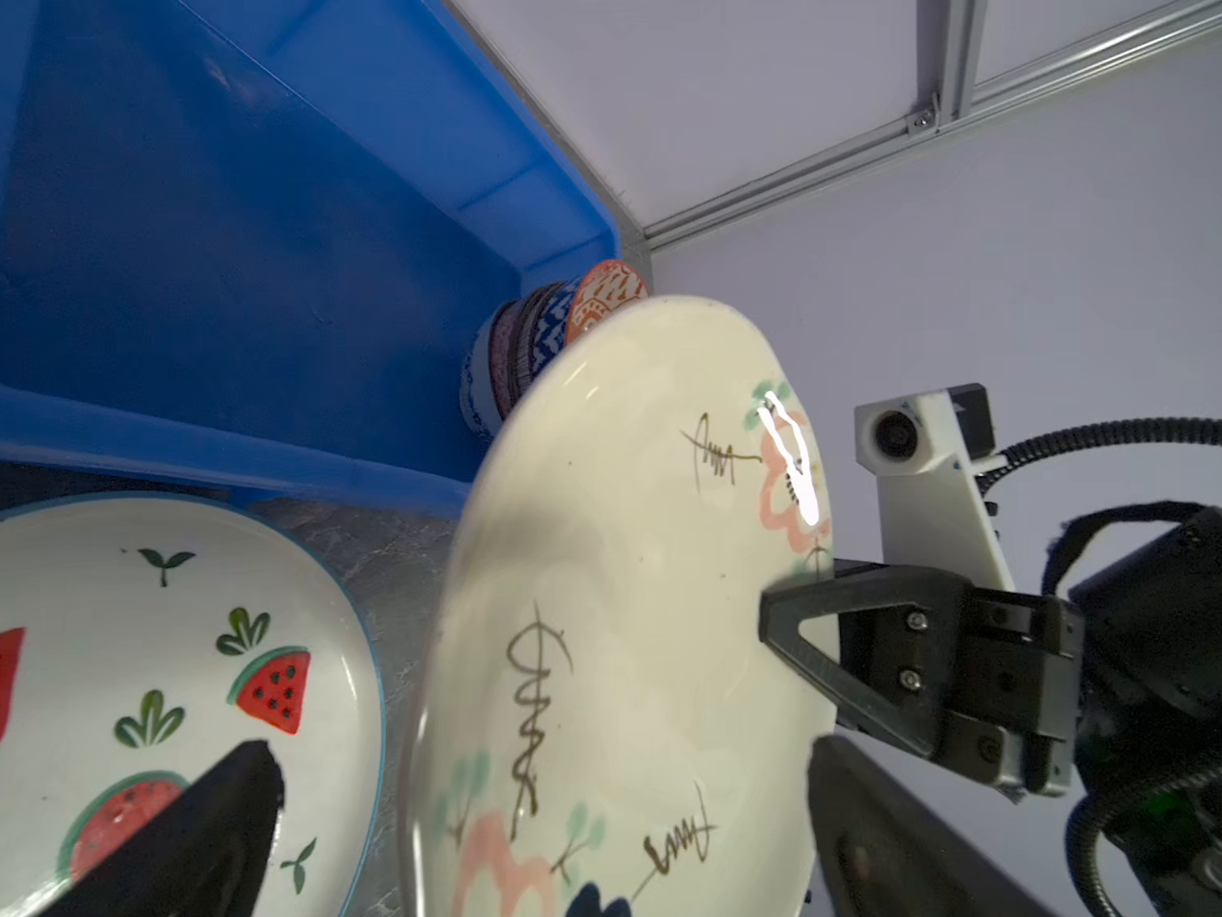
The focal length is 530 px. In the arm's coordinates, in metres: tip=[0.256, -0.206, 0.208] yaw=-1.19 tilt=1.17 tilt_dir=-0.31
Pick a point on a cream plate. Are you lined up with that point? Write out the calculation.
Cream plate: at (2, 690)
Where the gripper would land if it went straight down: (479, 770)
Offset right in the image ≈ -0.033 m
Offset up in the image ≈ 0.011 m
Image right, in the arm's axes = (cos(yaw), sin(yaw)) = (cos(-1.19), sin(-1.19)) = (0.372, -0.928)
Image up, in the arm's axes = (-sin(yaw), cos(yaw)) = (0.928, 0.372)
Move = offset right · image right + offset up · image up = -0.033 · (0.372, -0.928) + 0.011 · (0.928, 0.372) = (-0.002, 0.035) m
Target = tip + move = (0.256, -0.206) + (-0.002, 0.035) = (0.254, -0.171) m
Length of the move = √((-0.002)² + 0.035²) = 0.035 m
Lined up (within 0.02 m)? 0.035 ≥ 0.02, so no
